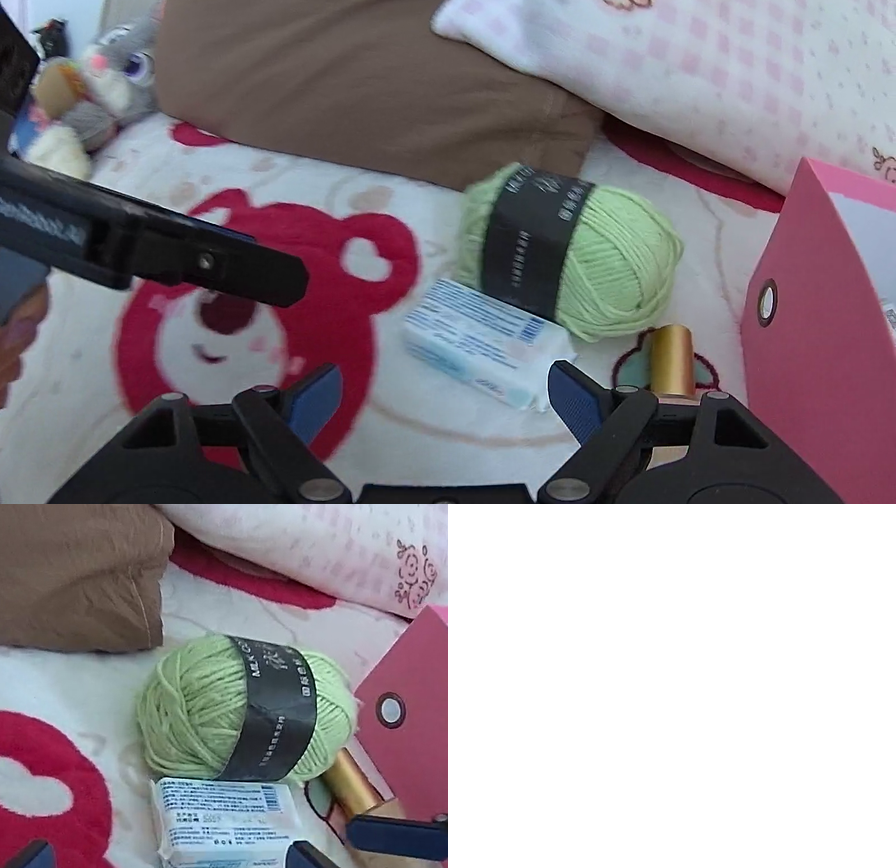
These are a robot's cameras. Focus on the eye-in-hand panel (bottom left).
Q1. In this image, is the spot at (311, 655) over 4.6 inches away from the camera?
A1. Yes.

Q2. Estimate how far from the lens the spot at (269, 771) is.
A2. 10.4 inches.

Q3. Between the spot at (243, 864) and the spot at (432, 548), which is further from where the shot was taken?
A3. The spot at (432, 548).

Q4. Roughly how far is the spot at (269, 771) from the spot at (243, 864) in the actual scene?
A4. 1.9 inches.

Q5. Depth of the spot at (253, 753) from the viewer?
A5. 9.8 inches.

Q6. how far between the spot at (253, 753) and the spot at (432, 548)
A6. 16.4 inches.

